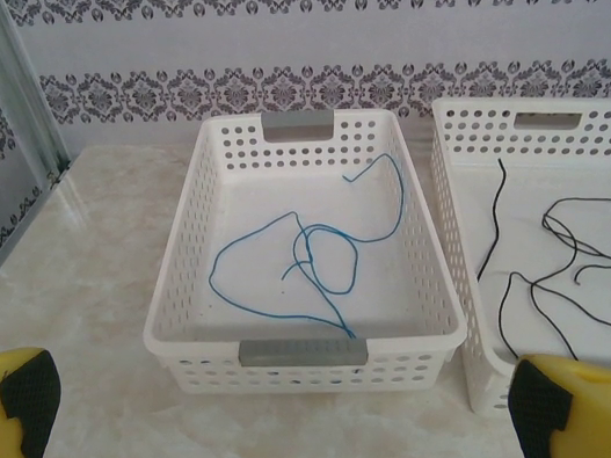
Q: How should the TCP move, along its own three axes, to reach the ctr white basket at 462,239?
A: right 13.6 centimetres, down 10.1 centimetres and forward 23.2 centimetres
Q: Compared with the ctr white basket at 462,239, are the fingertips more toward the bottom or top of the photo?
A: bottom
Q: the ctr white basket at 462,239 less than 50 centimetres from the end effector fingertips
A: yep
